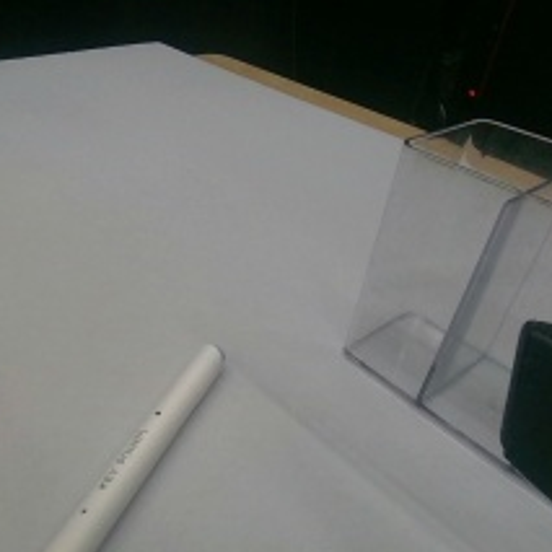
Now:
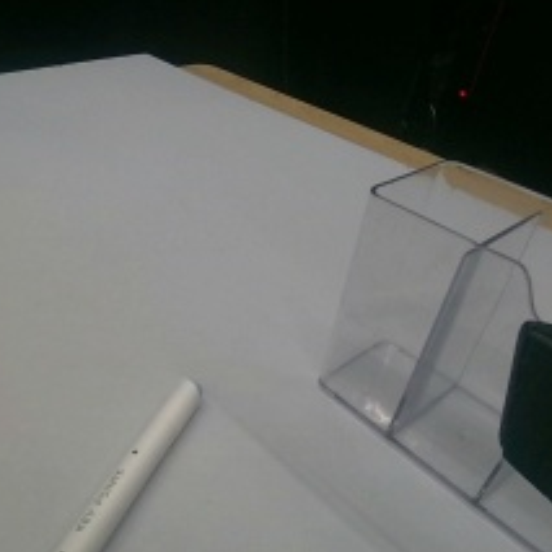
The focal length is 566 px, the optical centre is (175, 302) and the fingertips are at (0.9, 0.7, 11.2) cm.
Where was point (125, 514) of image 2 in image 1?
[151, 471]
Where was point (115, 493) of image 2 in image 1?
[139, 452]
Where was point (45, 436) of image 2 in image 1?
[64, 400]
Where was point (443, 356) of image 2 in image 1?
[472, 328]
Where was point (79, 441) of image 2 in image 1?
[99, 405]
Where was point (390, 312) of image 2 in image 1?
[415, 284]
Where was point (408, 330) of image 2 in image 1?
[434, 302]
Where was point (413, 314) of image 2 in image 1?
[439, 287]
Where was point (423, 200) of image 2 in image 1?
[456, 158]
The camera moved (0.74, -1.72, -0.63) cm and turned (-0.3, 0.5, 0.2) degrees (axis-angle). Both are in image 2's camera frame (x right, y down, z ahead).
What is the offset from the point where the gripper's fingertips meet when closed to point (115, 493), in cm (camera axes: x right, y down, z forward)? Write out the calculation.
In image 1: (139, 452)
Lens distortion: small
Corrected for the turn = (139, 452) rotated by (0.3, -0.5, -0.2) degrees = (135, 449)
Parallax in y = 449 − 493 = -44 px
Pixels from centre = 449 − 302 = 147 px
Depth = (focal length × move down − pixels from centre × move ahead) / parallax = (566 × (-1.72) − 147 × (-0.63)) / (-44) = (-973.52 − (-92.61)) / (-44) = -880.91 / (-44) = 20.0 cm
Right of the camera = (x − centre x) × depth / focal length = (115 − 175) × 20.0 / 566 = -2.1 cm
Down from the camera = (y − centre y) × depth / focal length = (493 − 302) × 20.0 / 566 = 6.7 cm
Offset = (right, down, depth) − fingertips = (-2.1, 6.7, 20.0) − (0.9, 0.7, 11.2) = (-3.0, 6.0, 8.8) cm
Between the fingers? no
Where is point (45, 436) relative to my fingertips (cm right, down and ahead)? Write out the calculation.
In image 1: (64, 400)
Lens distortion: small
Corrected for the turn = (64, 400) rotated by (0.3, -0.5, -0.2) degrees = (59, 398)
Parallax in y = 398 − 436 = -38 px
Pixels from centre = 398 − 302 = 96 px
Depth = (focal length × move down − pixels from centre × move ahead) / parallax = (566 × (-1.72) − 96 × (-0.63)) / (-38) = (-973.52 − (-60.48)) / (-38) = -913.04 / (-38) = 24.0 cm
Right of the camera = (x − centre x) × depth / focal length = (45 − 175) × 24.0 / 566 = -5.5 cm
Down from the camera = (y − centre y) × depth / focal length = (436 − 302) × 24.0 / 566 = 5.7 cm
Offset = (right, down, depth) − fingertips = (-5.5, 5.7, 24.0) − (0.9, 0.7, 11.2) = (-6.4, 5.0, 12.8) cm
Between the fingers? no
